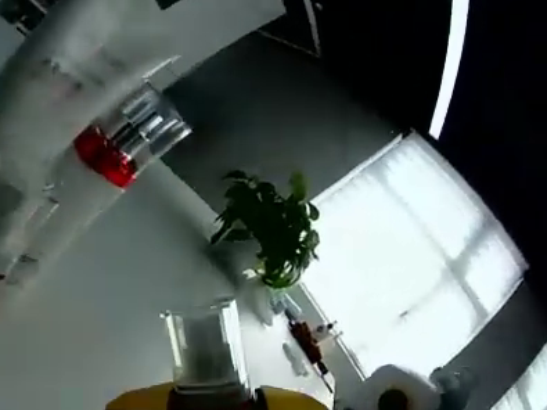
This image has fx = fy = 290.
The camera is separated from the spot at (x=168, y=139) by 0.143 metres.
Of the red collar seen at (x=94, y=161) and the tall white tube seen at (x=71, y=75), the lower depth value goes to the tall white tube.
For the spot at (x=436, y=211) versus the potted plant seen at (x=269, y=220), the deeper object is the spot at (x=436, y=211).
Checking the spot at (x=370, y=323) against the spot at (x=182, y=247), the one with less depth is the spot at (x=182, y=247).
